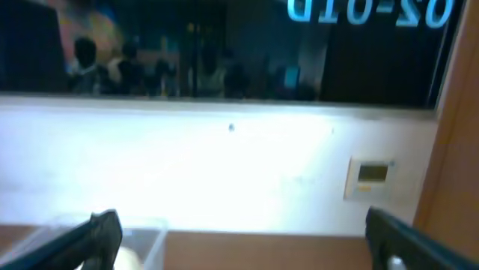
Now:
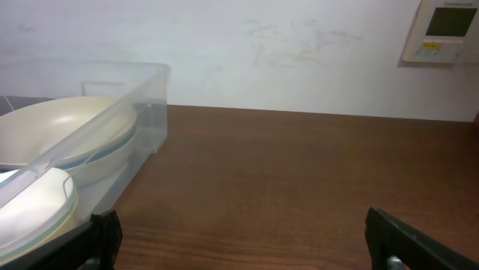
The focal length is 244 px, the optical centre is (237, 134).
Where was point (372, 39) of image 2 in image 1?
[320, 182]
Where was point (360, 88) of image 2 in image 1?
[317, 216]
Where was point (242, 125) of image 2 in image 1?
[223, 254]
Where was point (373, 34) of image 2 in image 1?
[321, 179]
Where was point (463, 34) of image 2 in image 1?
[383, 181]
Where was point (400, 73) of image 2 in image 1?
[345, 205]
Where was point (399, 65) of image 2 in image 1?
[344, 199]
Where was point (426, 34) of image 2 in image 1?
[358, 180]
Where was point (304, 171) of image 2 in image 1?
out of view
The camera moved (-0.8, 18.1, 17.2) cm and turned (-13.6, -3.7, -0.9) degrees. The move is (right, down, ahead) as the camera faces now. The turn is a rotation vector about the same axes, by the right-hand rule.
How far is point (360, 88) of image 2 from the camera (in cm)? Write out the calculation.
Same point in image 1: (317, 216)
Lens distortion: small
Without the rotation = (317, 216) rotated by (13.6, 3.7, 0.9) degrees = (330, 158)
Disparity in y = 158 − 88 = 70 px
Pixels from centre = 158 − 134 = 24 px
Depth = (focal length × move down − pixels from centre × move ahead) / disparity = (244 × 18.1 − 24 × 17.2) / 70 = (4416.4 − 412.8) / 70 = 4003.6 / 70 = 57.2 cm
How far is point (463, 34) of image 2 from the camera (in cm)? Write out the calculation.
Same point in image 1: (383, 181)
Lens distortion: small
Without the rotation = (383, 181) rotated by (13.6, 3.7, 0.9) degrees = (402, 126)
Disparity in y = 126 − 34 = 92 px
Pixels from centre = 126 − 134 = -8 px
Depth = (focal length × move down − pixels from centre × move ahead) / disparity = (244 × 18.1 − (-8) × 17.2) / 92 = (4416.4 − (-137.6)) / 92 = 4554 / 92 = 49.5 cm
